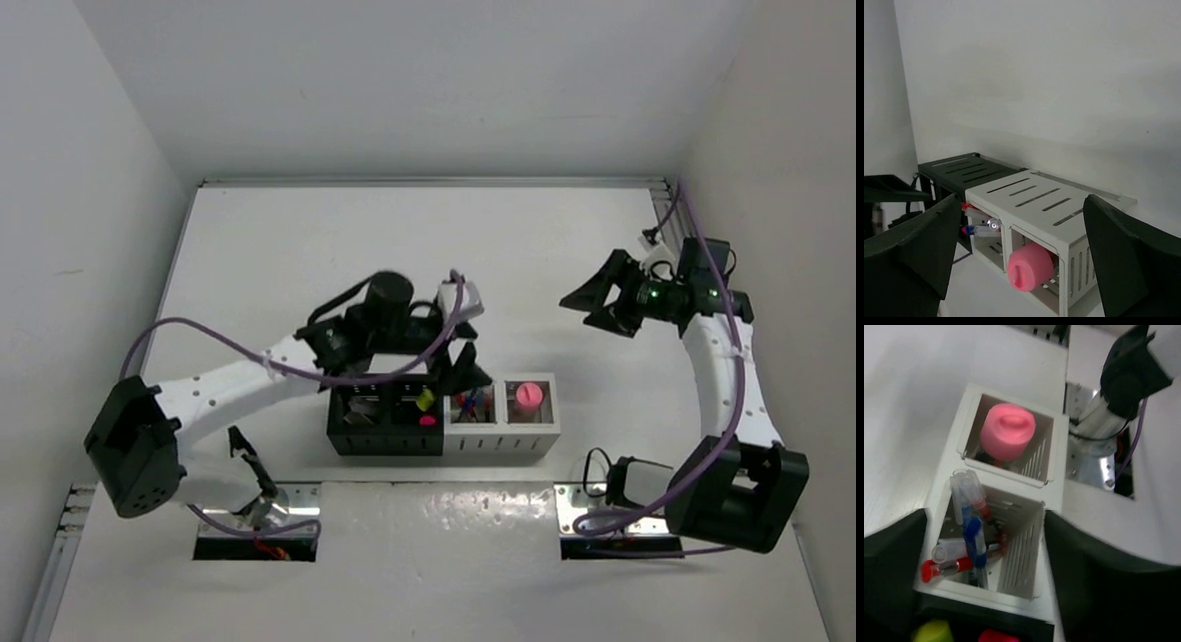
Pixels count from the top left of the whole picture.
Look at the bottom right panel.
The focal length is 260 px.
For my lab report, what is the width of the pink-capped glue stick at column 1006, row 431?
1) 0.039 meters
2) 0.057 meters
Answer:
1
